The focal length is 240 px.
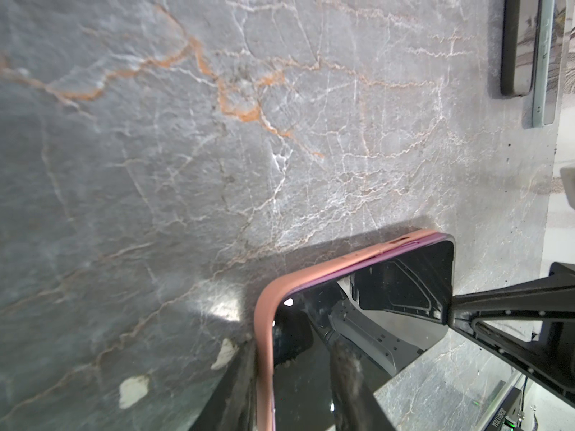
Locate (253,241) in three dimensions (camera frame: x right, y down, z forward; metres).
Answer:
(-0.013, 0.010, 0.095)

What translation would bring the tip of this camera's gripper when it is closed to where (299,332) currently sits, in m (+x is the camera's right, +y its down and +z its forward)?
(0.005, -0.005, 0.004)

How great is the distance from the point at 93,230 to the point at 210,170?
3.6 cm

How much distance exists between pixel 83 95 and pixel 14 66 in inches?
0.48

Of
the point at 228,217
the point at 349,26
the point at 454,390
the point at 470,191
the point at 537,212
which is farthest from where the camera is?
the point at 537,212

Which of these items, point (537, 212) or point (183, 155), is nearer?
point (183, 155)

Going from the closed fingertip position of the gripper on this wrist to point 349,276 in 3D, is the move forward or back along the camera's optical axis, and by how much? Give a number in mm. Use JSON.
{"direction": "forward", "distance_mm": 19}

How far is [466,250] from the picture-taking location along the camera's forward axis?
223 millimetres

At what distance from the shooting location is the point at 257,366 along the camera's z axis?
0.09 meters

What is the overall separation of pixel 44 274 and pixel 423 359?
23.5cm

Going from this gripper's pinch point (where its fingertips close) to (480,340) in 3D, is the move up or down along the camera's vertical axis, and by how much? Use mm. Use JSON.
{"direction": "down", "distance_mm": 28}

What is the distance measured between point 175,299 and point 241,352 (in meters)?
0.03

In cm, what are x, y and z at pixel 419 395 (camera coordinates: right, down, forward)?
(10.7, 13.6, 19.6)

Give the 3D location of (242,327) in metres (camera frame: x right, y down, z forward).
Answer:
(-0.018, 0.041, 0.096)

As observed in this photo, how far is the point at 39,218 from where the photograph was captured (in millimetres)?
60

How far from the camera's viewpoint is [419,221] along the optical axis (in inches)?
6.63

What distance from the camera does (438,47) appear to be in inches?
6.29

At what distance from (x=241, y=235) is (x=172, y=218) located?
25 millimetres

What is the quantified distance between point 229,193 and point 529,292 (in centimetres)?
19.5

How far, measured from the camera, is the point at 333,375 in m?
0.08

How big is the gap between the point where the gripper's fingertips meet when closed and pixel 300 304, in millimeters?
17

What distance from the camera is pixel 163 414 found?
0.08 m

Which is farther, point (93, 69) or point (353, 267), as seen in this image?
point (353, 267)

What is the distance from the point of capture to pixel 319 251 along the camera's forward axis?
0.379 ft

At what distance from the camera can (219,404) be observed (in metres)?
0.06

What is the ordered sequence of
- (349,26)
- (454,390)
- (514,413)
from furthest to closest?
(514,413), (454,390), (349,26)

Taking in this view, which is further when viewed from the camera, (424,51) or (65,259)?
(424,51)
